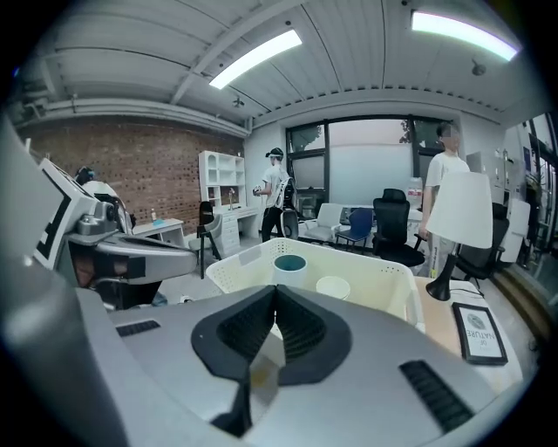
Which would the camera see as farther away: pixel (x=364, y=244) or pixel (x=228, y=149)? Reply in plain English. Pixel (x=228, y=149) is the more distant one.
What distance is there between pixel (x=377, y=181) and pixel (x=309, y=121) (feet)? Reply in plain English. About 6.1 ft apart.
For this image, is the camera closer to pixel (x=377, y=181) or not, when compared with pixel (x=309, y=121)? Yes
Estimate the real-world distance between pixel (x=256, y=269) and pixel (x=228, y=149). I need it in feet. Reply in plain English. Approximately 10.6 ft.
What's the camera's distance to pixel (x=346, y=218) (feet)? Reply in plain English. Somewhere near 8.0 ft.
